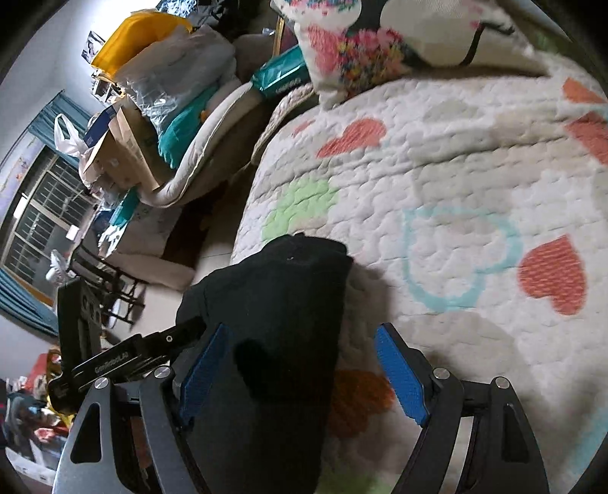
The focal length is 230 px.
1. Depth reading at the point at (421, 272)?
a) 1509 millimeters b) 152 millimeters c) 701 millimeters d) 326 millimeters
b) 152 millimeters
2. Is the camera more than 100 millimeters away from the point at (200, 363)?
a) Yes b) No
b) No
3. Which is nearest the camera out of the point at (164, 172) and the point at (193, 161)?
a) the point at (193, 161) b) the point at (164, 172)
a) the point at (193, 161)
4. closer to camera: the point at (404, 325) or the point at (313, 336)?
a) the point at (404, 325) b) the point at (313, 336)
b) the point at (313, 336)
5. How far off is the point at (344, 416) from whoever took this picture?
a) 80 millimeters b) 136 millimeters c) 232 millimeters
b) 136 millimeters
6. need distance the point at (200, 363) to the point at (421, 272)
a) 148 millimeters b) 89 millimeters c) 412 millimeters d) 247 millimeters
a) 148 millimeters
